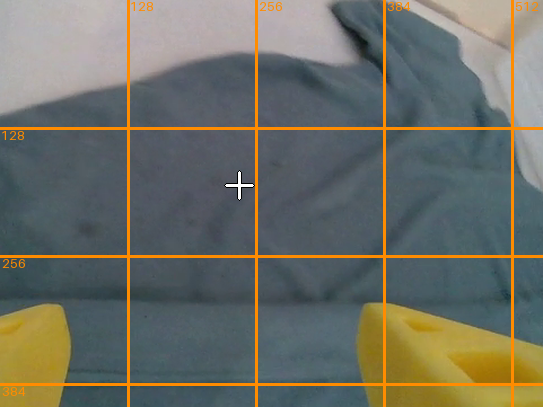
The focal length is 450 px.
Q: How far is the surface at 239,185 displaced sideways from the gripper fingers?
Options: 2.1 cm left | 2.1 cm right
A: 2.1 cm right
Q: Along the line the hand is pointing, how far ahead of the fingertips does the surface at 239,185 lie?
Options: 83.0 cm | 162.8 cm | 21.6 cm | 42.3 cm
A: 21.6 cm
